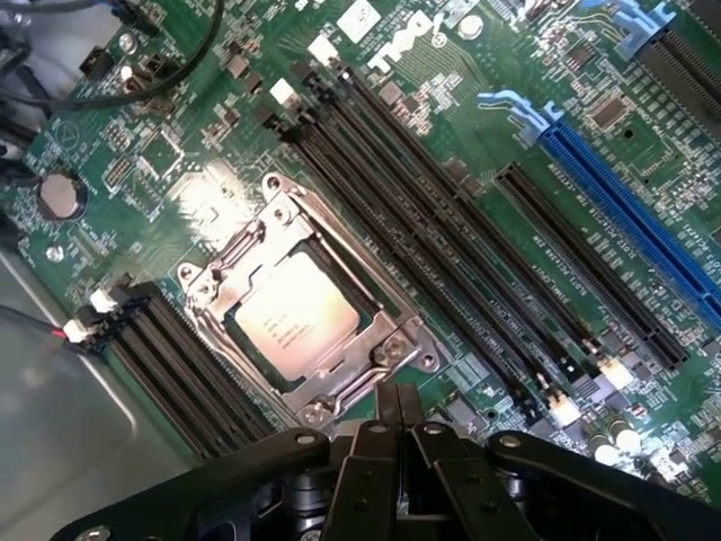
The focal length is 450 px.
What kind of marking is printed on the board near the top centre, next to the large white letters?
There is a white square with a fine code-like pattern printed on it.

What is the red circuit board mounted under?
The circuit board is green, not red, and it sits beneath the black gripper in this view.

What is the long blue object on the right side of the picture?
It is a blue expansion card slot.

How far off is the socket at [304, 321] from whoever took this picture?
177 millimeters

